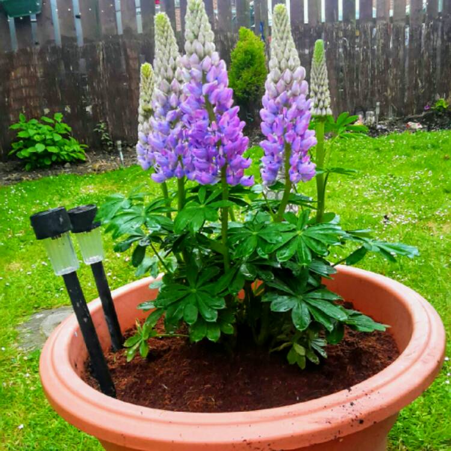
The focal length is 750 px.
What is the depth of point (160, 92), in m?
1.068
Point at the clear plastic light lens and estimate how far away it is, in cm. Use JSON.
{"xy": [61, 254], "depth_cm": 107.4}
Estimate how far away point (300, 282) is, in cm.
112.7
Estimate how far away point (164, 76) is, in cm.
106.6
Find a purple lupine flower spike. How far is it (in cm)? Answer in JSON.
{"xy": [285, 109], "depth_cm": 104.4}
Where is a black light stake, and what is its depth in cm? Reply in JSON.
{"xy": [68, 268], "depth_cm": 108.4}
